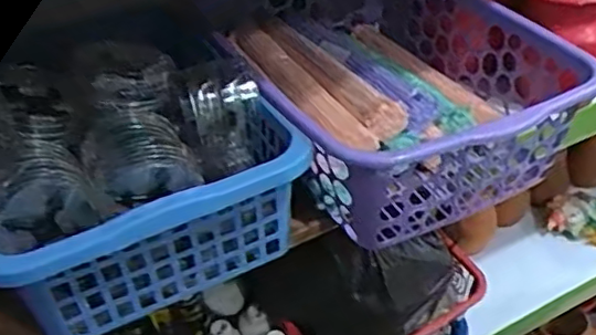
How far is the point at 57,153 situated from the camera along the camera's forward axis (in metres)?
0.581

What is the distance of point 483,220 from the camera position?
1213 millimetres

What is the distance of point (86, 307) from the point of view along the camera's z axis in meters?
0.603

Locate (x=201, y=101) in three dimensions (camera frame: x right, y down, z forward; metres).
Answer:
(-0.093, -0.064, 0.648)

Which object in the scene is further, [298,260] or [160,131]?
[298,260]

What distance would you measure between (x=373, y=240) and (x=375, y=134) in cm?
11.4

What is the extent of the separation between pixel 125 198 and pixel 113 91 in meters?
0.107

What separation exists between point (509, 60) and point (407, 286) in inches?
12.30

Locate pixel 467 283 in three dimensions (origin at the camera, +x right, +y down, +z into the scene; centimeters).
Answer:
(25.4, 17.4, 100.2)

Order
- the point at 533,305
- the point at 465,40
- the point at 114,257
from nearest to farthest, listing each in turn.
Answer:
the point at 114,257 < the point at 465,40 < the point at 533,305

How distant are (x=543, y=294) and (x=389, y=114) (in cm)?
62.3

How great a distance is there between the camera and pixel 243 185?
22.55 inches

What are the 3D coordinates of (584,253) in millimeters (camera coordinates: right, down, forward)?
(522, 157, 1222)

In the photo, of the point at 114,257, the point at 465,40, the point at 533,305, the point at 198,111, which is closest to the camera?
the point at 114,257

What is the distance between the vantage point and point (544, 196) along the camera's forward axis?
1.300 m

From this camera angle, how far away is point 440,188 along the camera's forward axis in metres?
0.675

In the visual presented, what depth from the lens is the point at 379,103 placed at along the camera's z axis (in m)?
0.719

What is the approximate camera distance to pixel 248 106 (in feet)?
2.176

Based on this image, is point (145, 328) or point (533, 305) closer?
point (145, 328)

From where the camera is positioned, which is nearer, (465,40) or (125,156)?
(125,156)

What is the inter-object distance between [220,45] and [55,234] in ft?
1.137

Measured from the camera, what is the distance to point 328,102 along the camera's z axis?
0.750 m

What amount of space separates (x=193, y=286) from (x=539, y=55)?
1.475 ft
